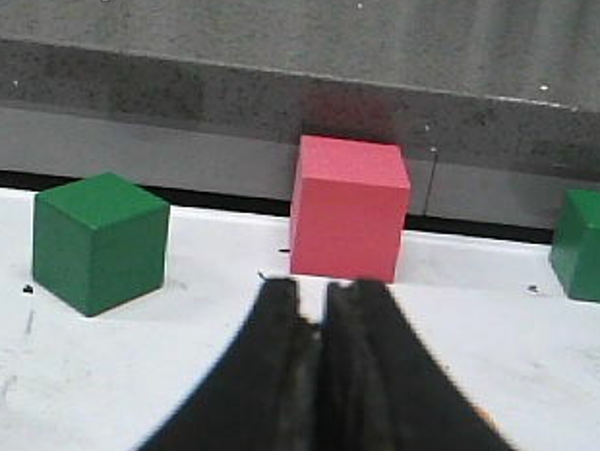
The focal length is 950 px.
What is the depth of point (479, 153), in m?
0.587
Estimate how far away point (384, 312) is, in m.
0.110
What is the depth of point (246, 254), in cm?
54.4
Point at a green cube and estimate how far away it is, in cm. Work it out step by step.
Location: (97, 227)
Endpoints: (101, 175), (101, 310)
Span in pixels = 310 - 175 = 135 px
True span: about 7.0 cm
Depth = focal length * true span / span in pixels = 950 * 7.0 / 135 = 49.3 cm
